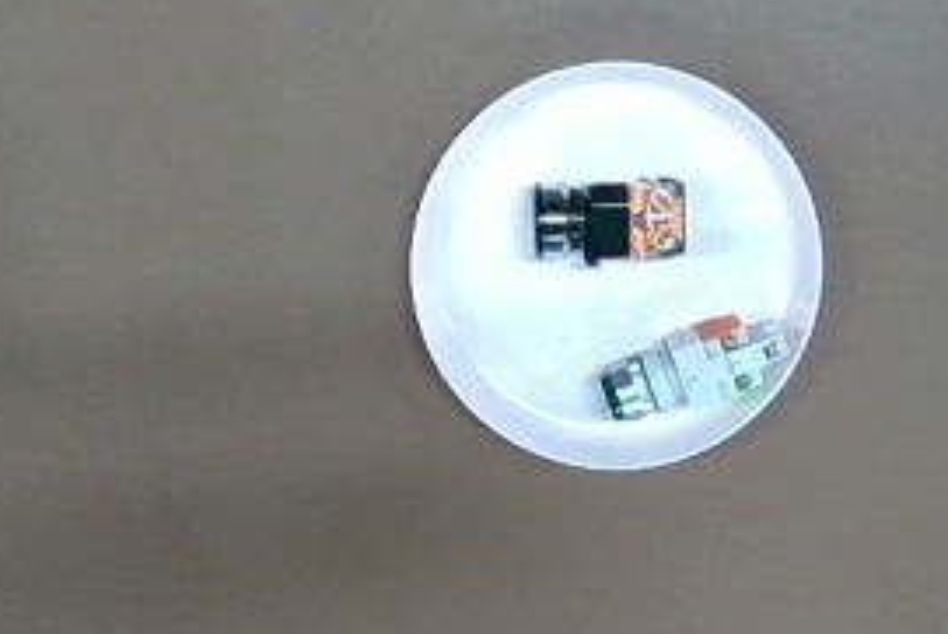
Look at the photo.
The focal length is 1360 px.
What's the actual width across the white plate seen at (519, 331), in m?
Looks like 0.186 meters.

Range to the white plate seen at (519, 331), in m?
The white plate seen at (519, 331) sits about 0.629 meters away.

